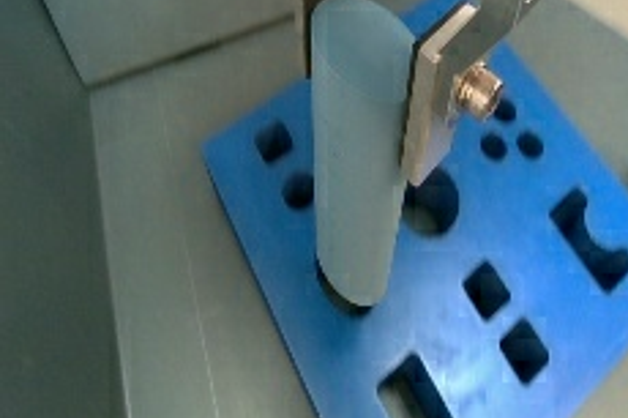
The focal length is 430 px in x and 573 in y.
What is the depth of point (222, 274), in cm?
30.8
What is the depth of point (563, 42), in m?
0.405
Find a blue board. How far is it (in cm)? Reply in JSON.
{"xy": [536, 271], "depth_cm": 26.4}
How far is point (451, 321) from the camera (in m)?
0.251
